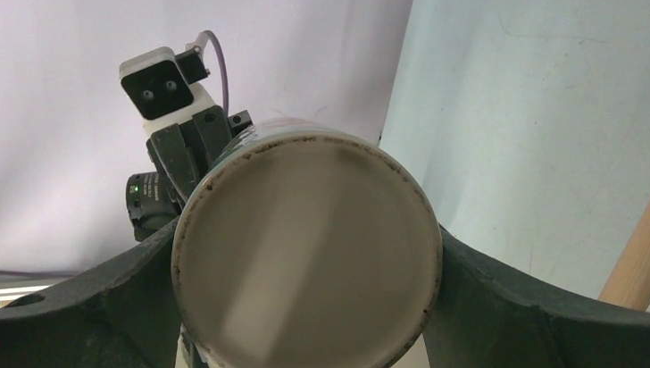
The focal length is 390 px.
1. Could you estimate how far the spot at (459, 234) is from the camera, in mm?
607
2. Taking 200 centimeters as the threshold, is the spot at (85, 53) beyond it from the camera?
no
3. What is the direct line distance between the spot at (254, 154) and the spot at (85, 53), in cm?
70.5
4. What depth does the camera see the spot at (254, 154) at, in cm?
9.8
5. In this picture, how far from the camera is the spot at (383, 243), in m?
0.105
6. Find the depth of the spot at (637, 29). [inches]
14.5
